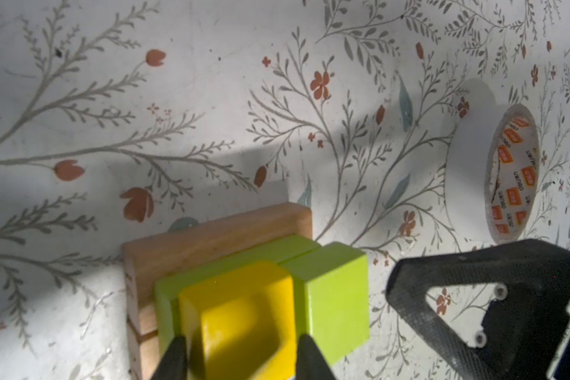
[request] If columns are counted from the image's left edge, is the green block @ (329, 271)'s column number minus the yellow cube @ (238, 313)'s positive or negative?
[reply] Positive
[request] Which would be the incorrect pick if the instruction was 'take the one on the right in this view', the green block @ (329, 271) or the yellow cube @ (238, 313)?
[reply] The yellow cube
